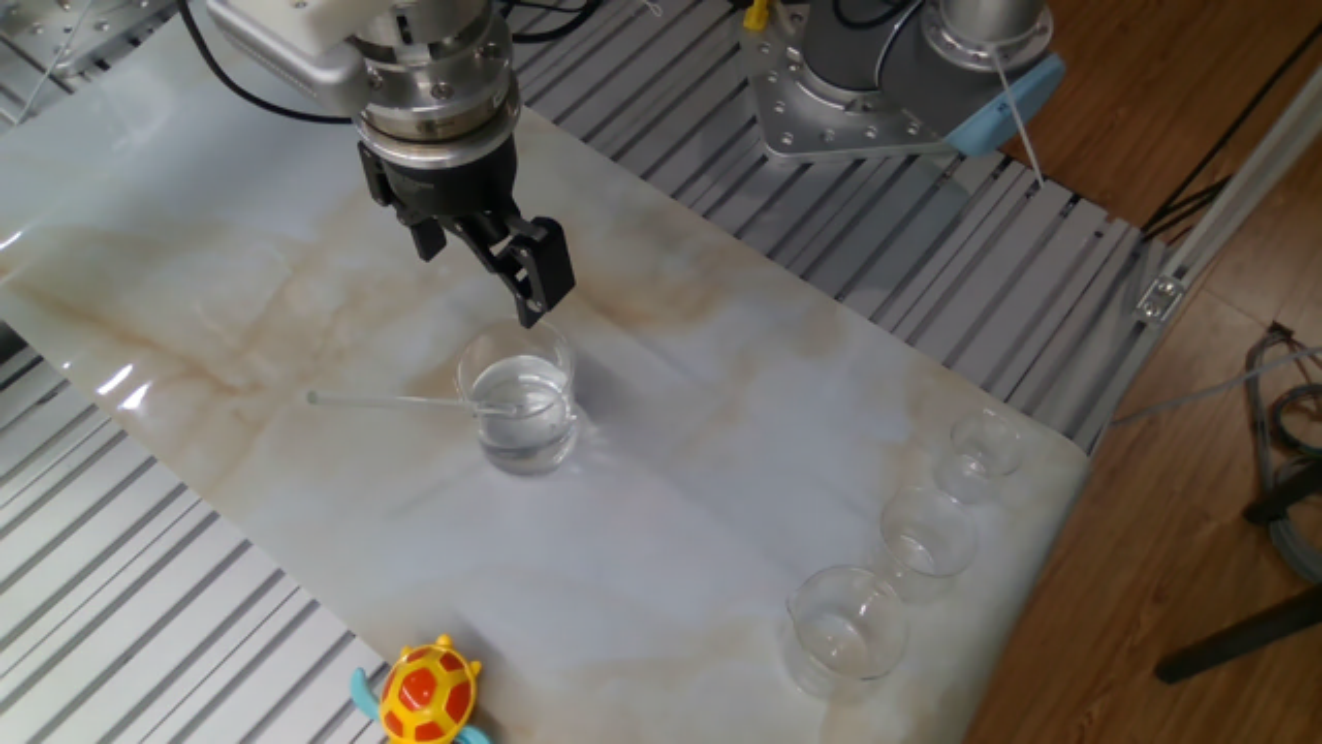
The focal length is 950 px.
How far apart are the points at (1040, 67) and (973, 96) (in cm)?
5.9
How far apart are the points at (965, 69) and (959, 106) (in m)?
0.04
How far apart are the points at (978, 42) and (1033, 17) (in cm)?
4.7
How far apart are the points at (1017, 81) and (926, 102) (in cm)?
8.6
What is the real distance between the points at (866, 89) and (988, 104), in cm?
16.6
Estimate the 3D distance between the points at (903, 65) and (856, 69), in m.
0.07
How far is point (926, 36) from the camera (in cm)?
85.4
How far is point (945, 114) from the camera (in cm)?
89.0
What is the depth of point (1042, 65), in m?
0.84
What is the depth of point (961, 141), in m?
0.89
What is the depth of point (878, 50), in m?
0.91
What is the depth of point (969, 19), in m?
0.80
